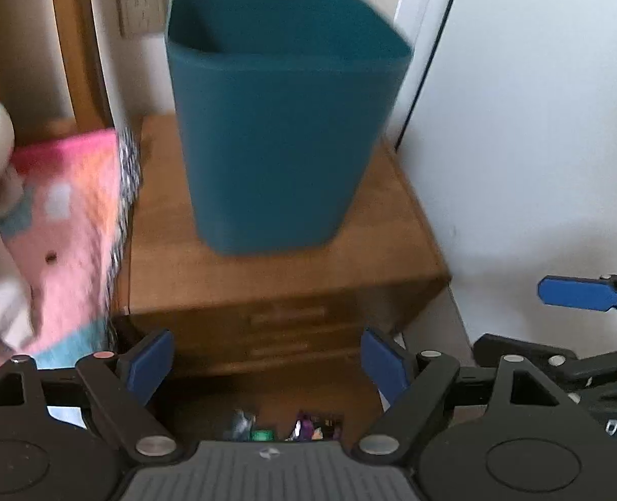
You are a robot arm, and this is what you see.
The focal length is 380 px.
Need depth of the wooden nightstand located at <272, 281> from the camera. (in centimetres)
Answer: 47.2 centimetres
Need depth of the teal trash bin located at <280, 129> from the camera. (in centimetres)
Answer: 30.4 centimetres
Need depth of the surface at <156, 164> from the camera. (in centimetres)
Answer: 55.0 centimetres
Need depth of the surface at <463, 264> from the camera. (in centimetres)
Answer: 62.1 centimetres
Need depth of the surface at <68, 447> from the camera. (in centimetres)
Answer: 5.2 centimetres
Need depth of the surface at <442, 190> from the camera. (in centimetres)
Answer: 65.8 centimetres
